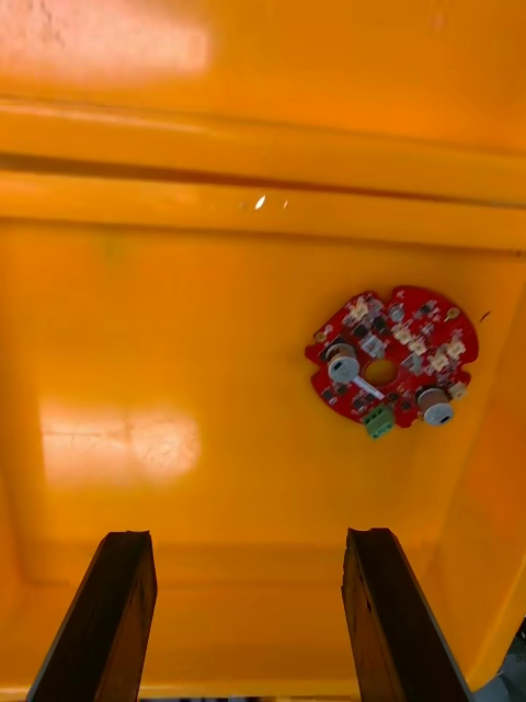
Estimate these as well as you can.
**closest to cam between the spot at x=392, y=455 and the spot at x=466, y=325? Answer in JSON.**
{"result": "spot at x=466, y=325"}

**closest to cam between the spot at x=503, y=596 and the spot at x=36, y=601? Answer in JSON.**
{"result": "spot at x=503, y=596"}

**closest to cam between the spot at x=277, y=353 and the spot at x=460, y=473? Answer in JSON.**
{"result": "spot at x=277, y=353"}

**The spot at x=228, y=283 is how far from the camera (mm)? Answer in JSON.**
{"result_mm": 225}

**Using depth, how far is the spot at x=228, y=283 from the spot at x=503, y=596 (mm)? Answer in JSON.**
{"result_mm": 238}

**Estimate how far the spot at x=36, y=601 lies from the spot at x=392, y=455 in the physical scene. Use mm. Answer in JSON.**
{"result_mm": 267}

